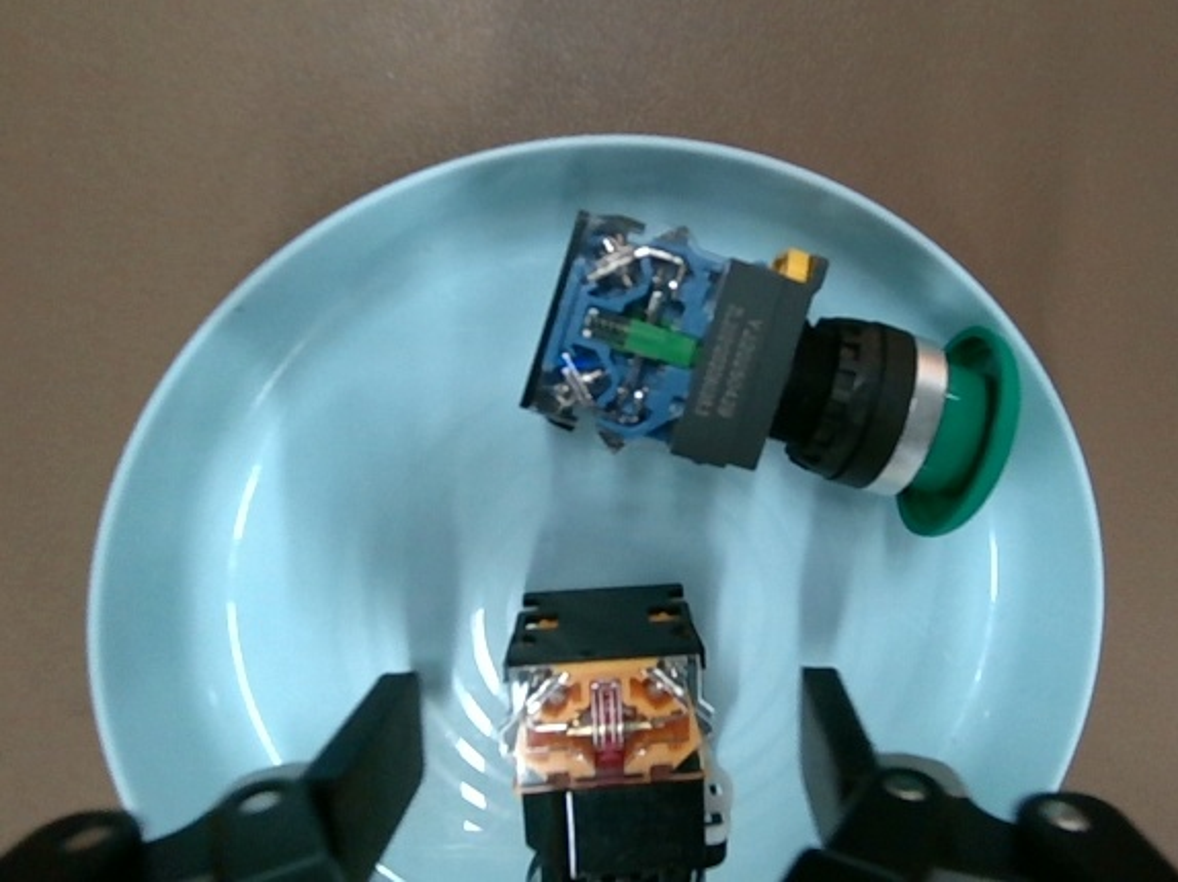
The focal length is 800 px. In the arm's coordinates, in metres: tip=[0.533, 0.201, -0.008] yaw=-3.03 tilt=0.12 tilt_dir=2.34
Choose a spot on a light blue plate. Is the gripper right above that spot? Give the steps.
Light blue plate: pixel (247, 513)
Spot straight below the gripper: (613, 699)
Error right in the image ~ -0.069 m
Error up in the image ~ 0.043 m
Image right, in the arm's axes = (cos(yaw), sin(yaw)) = (cos(-3.03), sin(-3.03)) = (-0.994, -0.111)
Image up, in the arm's axes = (-sin(yaw), cos(yaw)) = (0.111, -0.994)
Move = error right * image right + error up * image up = -0.069 * (-0.994, -0.111) + 0.043 * (0.111, -0.994) = (0.073, -0.035) m
New position = tip + move = (0.533, 0.201) + (0.073, -0.035) = (0.606, 0.166) m
Distance to move = sqrt(0.073**2 + (-0.035)**2) = 0.081 m
Lined up (within 0.02 m)? 0.081 >= 0.02, so no
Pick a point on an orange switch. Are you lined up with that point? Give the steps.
Orange switch: pixel (610, 729)
Spot straight below the gripper: (613, 699)
Error right in the image ~ -0.001 m
Error up in the image ~ 0.010 m (measured in the arm's xy plane; from this camera angle, the point appears below the landing spot)
Image right, in the arm's axes = (cos(yaw), sin(yaw)) = (cos(-3.03), sin(-3.03)) = (-0.994, -0.111)
Image up, in the arm's axes = (-sin(yaw), cos(yaw)) = (0.111, -0.994)
Move = error right * image right + error up * image up = -0.001 * (-0.994, -0.111) + 0.010 * (0.111, -0.994) = (0.002, -0.010) m
New position = tip + move = (0.533, 0.201) + (0.002, -0.010) = (0.535, 0.191) m
Distance to move = sqrt(0.002**2 + (-0.010)**2) = 0.010 m
Lined up (within 0.02 m)? 0.010 < 0.02, so yes
